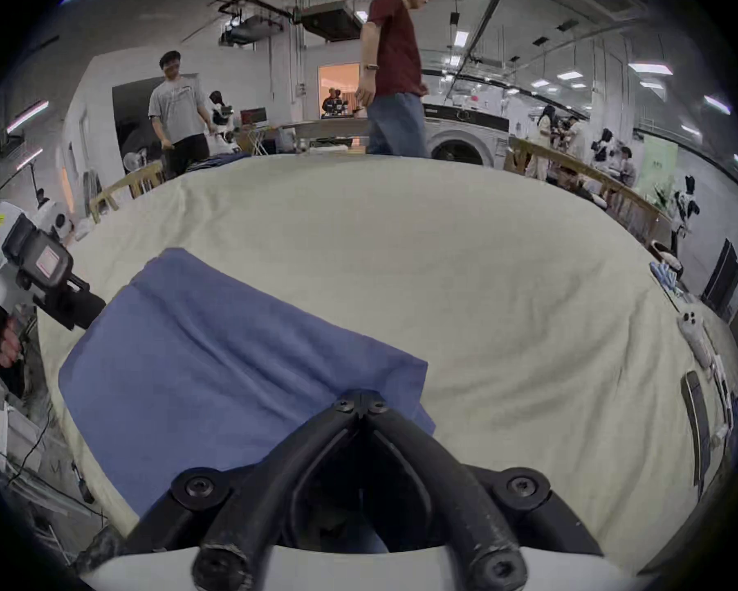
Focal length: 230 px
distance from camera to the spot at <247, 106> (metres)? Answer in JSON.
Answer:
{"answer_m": 3.696}
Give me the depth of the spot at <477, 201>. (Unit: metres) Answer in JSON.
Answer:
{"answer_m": 0.404}
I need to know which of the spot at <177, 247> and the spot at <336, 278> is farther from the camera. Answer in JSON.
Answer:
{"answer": "spot at <177, 247>"}
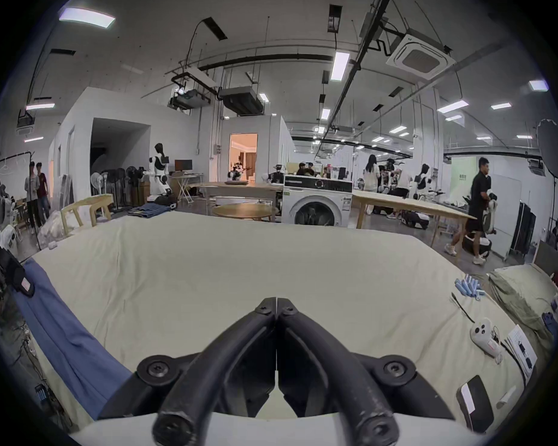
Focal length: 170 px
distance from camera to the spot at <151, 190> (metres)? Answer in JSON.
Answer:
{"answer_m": 4.000}
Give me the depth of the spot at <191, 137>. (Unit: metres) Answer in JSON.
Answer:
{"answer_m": 5.303}
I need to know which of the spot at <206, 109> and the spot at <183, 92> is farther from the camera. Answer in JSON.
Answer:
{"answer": "spot at <206, 109>"}
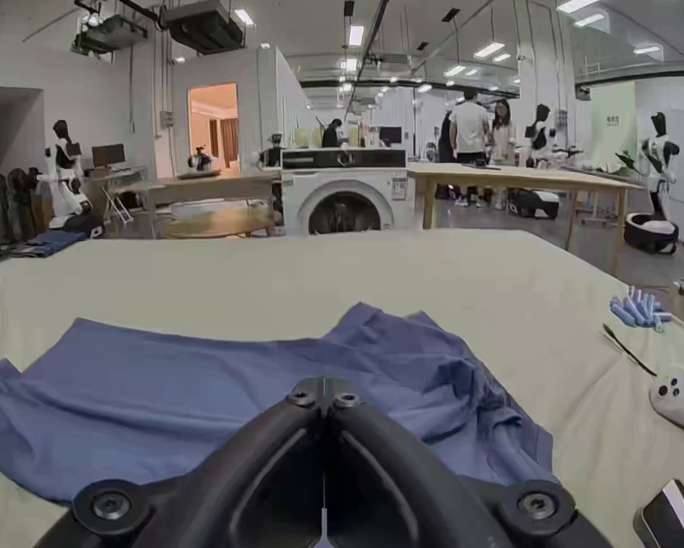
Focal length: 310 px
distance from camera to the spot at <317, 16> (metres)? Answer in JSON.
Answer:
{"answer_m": 6.138}
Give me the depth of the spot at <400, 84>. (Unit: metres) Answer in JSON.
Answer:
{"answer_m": 6.712}
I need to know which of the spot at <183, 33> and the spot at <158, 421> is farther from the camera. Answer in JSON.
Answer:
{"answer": "spot at <183, 33>"}
